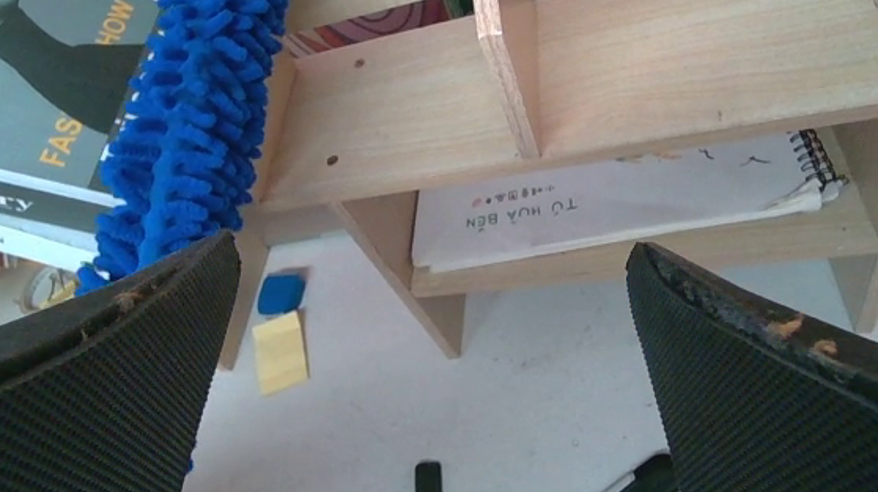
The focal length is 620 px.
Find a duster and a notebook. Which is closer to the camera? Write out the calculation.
Duster: at (205, 79), depth ≈ 28.9 cm
Notebook: at (614, 206), depth ≈ 43.8 cm
Comparison: 28.9 < 43.8
Closer: duster
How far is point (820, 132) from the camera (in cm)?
42.9
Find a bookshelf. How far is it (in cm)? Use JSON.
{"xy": [675, 47], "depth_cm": 35.7}
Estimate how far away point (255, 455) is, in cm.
56.9
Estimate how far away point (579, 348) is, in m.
0.528
